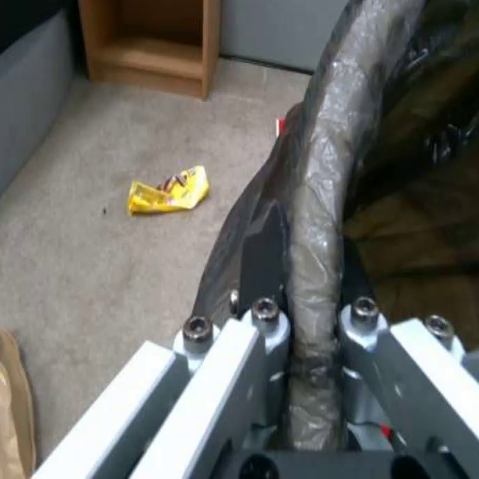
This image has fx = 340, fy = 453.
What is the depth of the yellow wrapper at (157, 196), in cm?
74.6
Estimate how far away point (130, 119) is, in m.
0.982
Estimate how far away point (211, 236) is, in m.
0.741
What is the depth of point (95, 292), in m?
0.619
